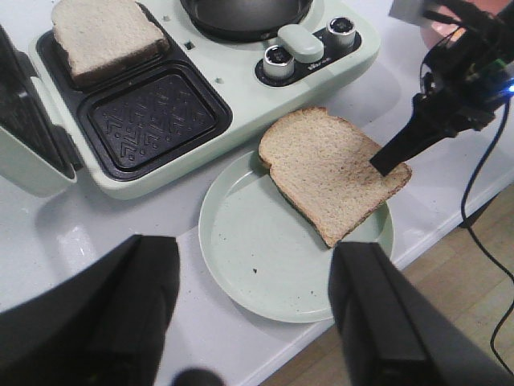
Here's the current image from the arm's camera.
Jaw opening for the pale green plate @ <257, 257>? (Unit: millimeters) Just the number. 109
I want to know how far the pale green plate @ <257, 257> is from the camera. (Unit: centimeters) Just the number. 38.1
